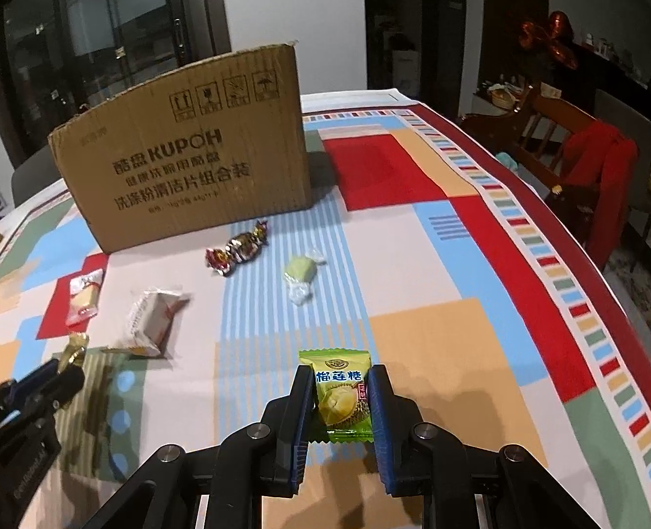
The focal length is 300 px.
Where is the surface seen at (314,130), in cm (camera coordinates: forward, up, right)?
(43.9, 21.0, -1.9)

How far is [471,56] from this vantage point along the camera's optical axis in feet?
6.09

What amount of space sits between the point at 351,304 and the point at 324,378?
0.10 metres

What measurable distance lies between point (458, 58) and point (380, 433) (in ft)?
9.95

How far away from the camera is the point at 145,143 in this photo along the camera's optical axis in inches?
7.82

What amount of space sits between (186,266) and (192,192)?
6.4cm

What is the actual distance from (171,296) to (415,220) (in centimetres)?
20.9

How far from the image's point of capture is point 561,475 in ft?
0.32

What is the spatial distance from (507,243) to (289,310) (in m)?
0.19

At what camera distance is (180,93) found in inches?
7.02

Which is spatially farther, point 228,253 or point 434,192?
point 434,192

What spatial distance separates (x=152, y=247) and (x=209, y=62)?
0.595 ft

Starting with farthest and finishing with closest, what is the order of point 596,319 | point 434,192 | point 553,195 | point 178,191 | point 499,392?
point 553,195, point 434,192, point 178,191, point 596,319, point 499,392

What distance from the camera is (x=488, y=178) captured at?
0.30 m

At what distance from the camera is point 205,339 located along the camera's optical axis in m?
0.19

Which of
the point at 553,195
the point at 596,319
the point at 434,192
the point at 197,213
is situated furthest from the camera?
the point at 553,195

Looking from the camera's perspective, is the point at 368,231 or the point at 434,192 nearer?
the point at 368,231

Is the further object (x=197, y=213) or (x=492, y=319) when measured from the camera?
(x=197, y=213)

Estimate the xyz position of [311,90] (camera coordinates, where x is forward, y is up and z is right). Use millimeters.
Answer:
(1249, 819, -73)

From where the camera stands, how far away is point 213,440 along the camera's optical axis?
141mm

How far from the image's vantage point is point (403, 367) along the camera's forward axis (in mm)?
164

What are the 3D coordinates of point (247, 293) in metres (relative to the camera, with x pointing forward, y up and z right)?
(0.215, -0.020, -0.057)

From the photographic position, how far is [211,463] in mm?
60
